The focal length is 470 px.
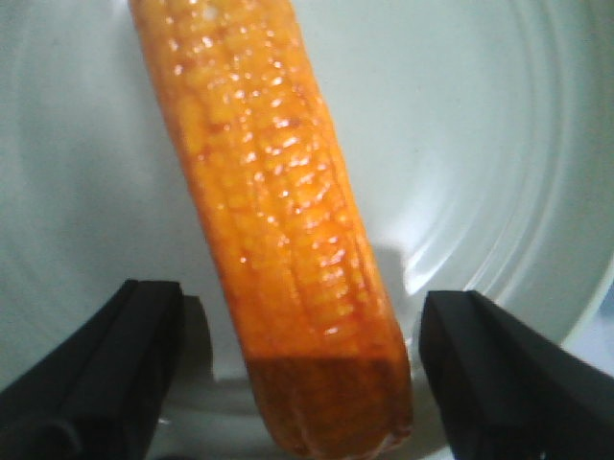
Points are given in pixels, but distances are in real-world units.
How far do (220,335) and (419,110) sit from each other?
3.39 inches

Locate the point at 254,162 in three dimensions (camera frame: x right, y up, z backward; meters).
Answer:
(-0.010, 0.009, -0.093)

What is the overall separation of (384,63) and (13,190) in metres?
0.104

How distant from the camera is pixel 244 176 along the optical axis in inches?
3.66

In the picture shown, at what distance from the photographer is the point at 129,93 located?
0.408 ft

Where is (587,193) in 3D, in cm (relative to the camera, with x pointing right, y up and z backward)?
(7.8, 0.4, -13.3)

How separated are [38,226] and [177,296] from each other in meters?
0.046

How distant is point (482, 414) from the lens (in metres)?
0.074

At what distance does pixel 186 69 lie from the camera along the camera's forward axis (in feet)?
0.298

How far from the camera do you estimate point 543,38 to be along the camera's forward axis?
0.446 ft

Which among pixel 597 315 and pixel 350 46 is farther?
pixel 597 315

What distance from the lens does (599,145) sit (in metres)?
0.132

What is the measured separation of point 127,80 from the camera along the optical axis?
0.407ft

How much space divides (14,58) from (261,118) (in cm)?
7.1

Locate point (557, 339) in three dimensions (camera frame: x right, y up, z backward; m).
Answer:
(0.067, -0.035, -0.127)

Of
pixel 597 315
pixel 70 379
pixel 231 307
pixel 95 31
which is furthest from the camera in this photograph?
pixel 597 315

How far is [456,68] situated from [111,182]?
10.2 cm

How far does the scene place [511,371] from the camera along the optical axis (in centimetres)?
8.2

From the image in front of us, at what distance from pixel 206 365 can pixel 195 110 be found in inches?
2.89

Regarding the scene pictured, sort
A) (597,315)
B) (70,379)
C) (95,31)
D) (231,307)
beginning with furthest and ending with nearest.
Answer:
(597,315) → (95,31) → (231,307) → (70,379)

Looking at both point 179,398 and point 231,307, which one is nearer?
point 231,307

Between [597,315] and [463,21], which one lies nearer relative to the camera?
[463,21]

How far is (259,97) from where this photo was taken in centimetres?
9.2
